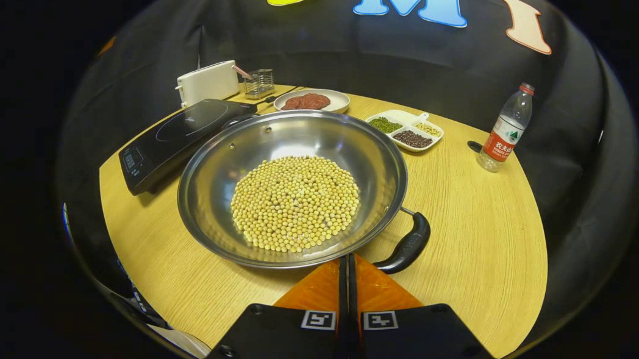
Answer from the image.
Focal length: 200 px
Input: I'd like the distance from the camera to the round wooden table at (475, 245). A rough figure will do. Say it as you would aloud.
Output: seven inches
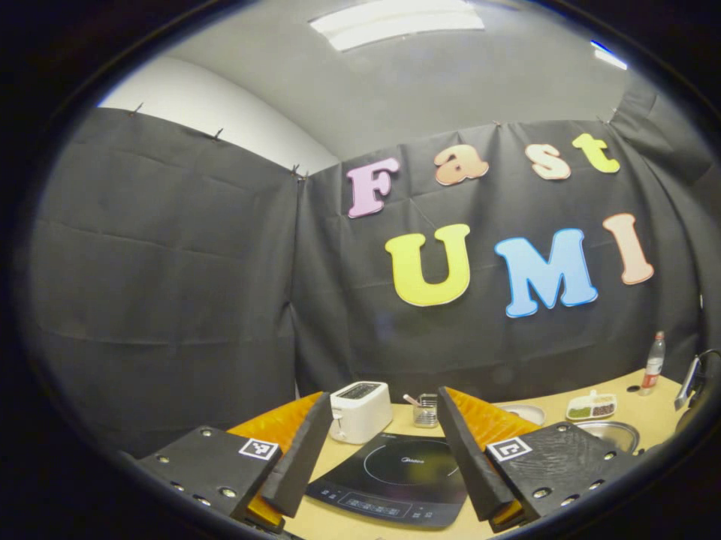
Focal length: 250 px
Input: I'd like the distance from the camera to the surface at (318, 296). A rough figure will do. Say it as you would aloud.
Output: forty-four inches
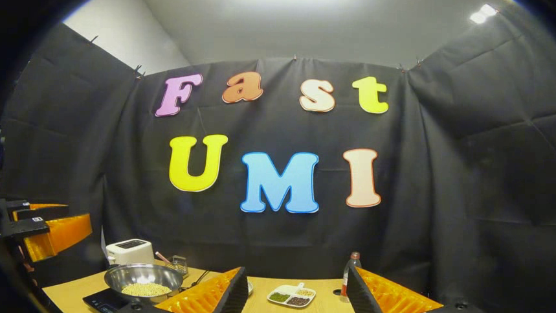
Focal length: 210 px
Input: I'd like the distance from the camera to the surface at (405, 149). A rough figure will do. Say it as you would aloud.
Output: thirty-six inches
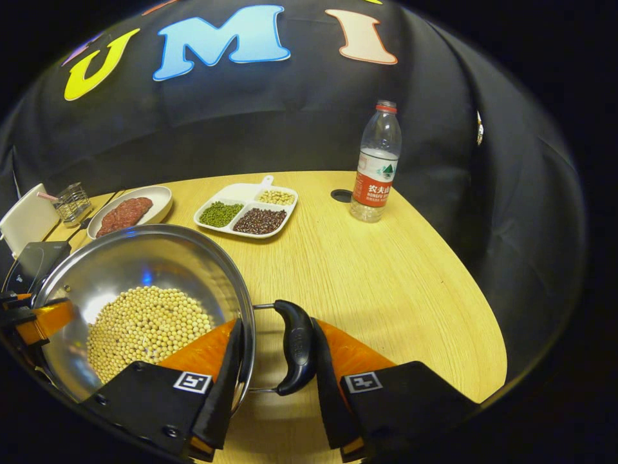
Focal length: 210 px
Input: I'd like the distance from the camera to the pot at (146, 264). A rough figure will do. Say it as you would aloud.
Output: seven inches
